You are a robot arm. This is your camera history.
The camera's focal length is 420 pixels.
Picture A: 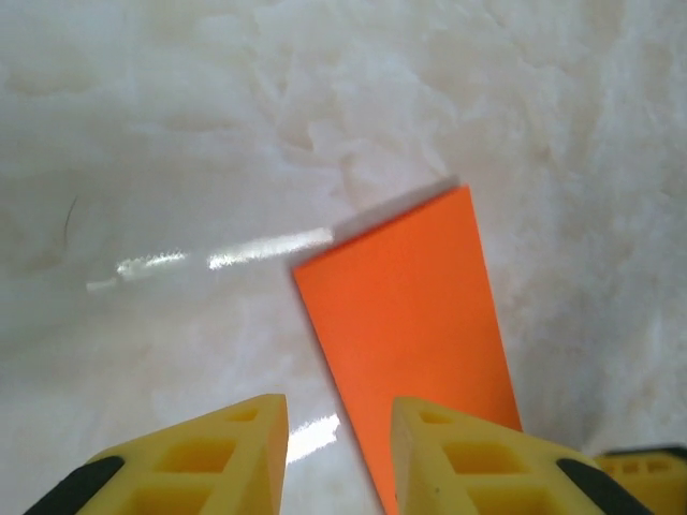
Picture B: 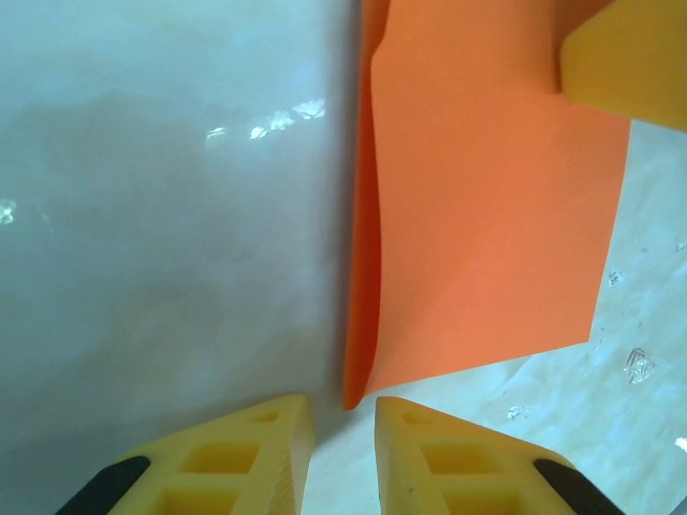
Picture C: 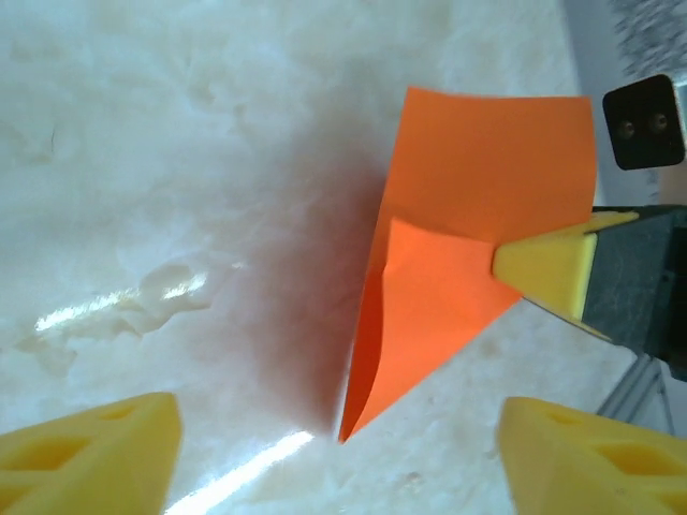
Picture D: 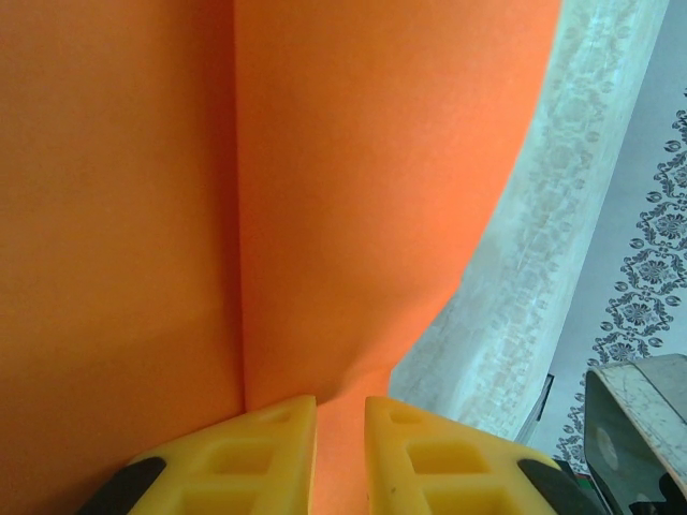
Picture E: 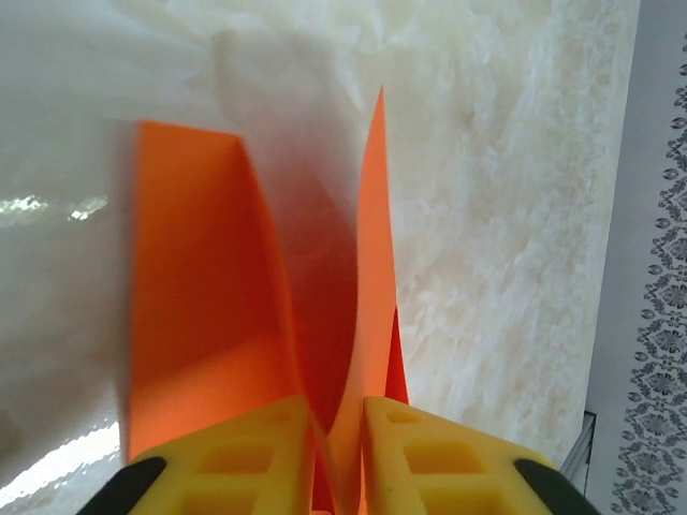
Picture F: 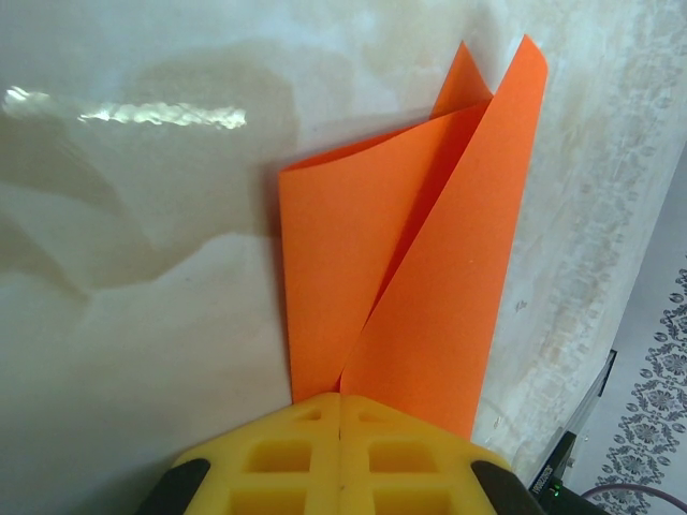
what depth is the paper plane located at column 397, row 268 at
Approx. 93mm.
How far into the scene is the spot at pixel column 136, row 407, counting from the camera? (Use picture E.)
Approx. 100mm.
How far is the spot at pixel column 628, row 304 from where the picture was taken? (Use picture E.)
Approx. 555mm.
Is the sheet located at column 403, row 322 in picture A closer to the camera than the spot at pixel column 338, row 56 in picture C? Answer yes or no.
Yes.
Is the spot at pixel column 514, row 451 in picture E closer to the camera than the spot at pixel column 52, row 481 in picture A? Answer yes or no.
Yes.
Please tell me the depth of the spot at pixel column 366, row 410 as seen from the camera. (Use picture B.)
Approx. 104mm.
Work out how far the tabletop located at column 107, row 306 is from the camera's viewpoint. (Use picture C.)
Approx. 186mm.
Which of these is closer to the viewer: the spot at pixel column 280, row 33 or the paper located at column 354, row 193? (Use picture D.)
The spot at pixel column 280, row 33.
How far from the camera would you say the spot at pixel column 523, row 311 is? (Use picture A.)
Approx. 226mm.
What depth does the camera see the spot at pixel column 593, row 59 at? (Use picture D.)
Approx. 227mm.
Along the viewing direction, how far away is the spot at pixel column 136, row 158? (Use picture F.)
Approx. 49mm.
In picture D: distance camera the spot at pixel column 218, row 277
Approx. 69mm.
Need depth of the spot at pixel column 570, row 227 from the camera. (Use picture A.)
Approx. 249mm.
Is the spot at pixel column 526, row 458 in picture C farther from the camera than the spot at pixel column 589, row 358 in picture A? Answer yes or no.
No.
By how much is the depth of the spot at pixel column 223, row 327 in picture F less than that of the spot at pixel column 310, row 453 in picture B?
32mm.
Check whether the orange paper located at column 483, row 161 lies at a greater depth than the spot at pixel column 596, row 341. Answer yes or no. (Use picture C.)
No.
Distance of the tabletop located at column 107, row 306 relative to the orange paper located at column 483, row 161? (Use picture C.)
Approx. 178mm.
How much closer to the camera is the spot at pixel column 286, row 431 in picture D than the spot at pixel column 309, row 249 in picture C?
185mm.
